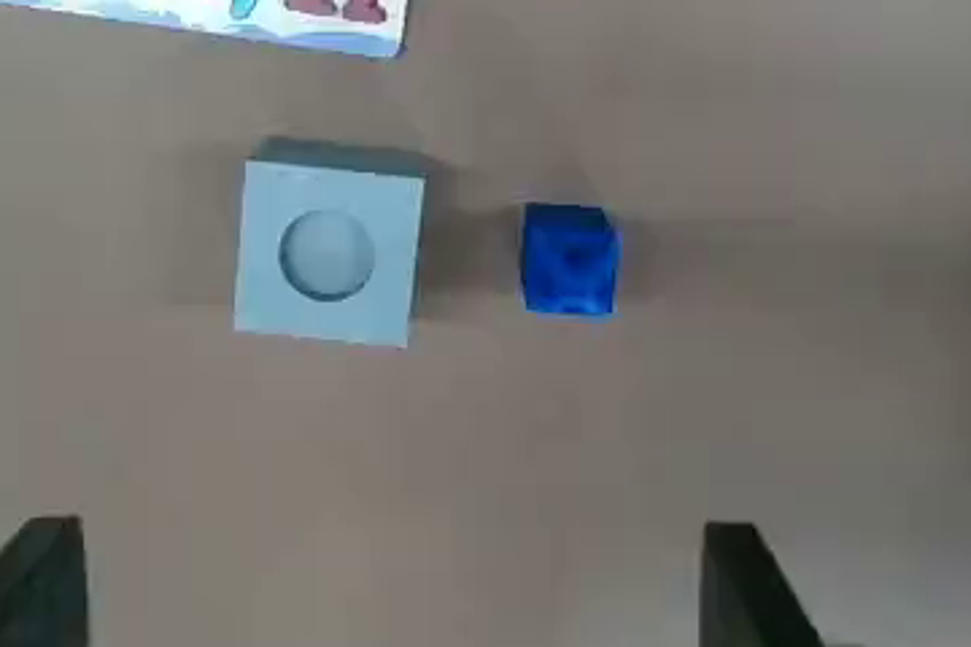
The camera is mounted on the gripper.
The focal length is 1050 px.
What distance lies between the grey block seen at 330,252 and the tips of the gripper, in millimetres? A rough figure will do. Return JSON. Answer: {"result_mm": 390}
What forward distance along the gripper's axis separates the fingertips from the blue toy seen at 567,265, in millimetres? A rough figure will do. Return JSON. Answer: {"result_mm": 384}
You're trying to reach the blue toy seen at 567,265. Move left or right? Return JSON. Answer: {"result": "right"}
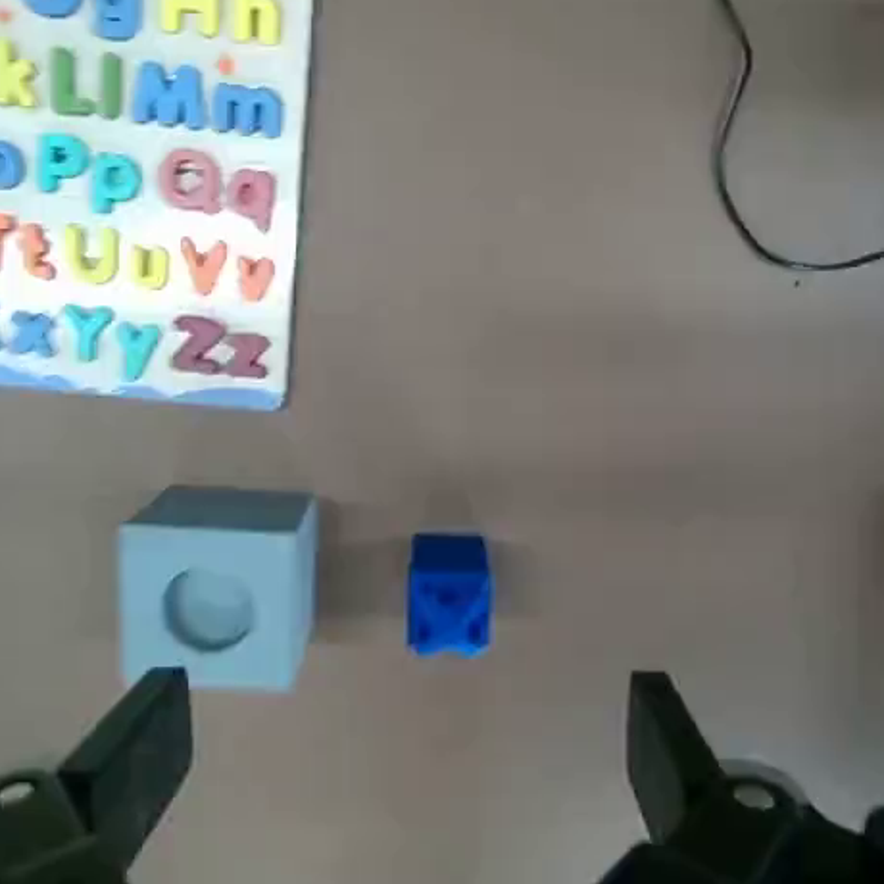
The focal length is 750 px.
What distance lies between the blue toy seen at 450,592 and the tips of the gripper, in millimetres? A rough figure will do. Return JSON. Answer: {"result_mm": 250}
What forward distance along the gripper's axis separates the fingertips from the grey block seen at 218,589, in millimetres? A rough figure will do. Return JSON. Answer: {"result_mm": 236}
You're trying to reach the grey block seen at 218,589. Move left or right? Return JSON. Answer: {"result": "left"}
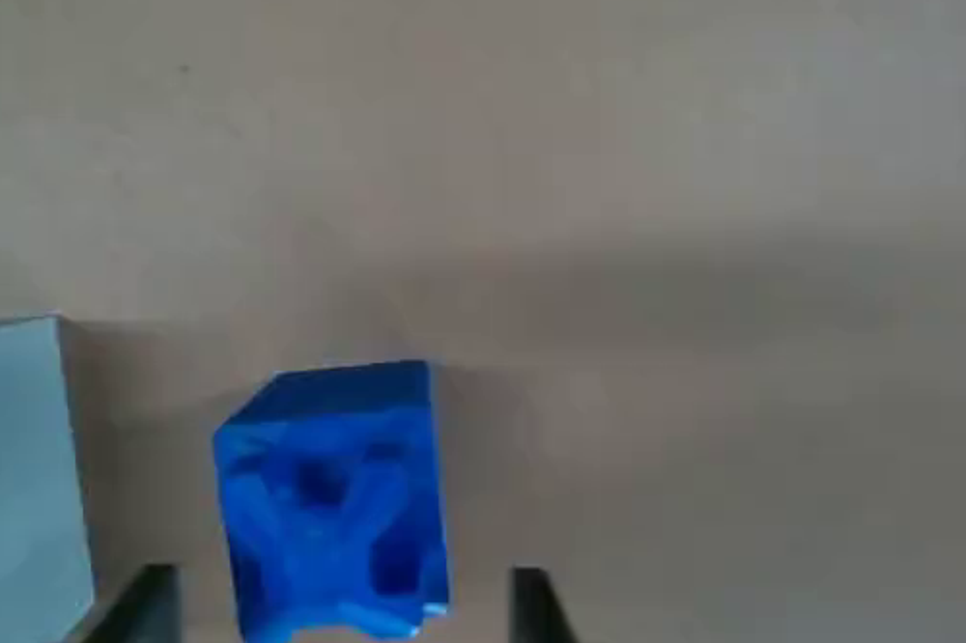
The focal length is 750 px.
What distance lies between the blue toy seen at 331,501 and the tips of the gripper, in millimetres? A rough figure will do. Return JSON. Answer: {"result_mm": 24}
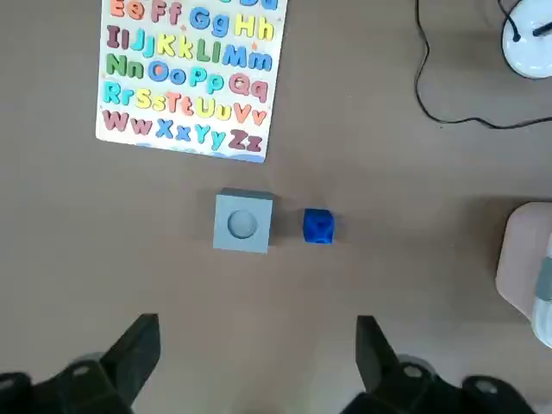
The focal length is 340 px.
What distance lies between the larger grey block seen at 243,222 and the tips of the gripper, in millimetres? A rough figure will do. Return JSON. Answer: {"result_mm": 399}
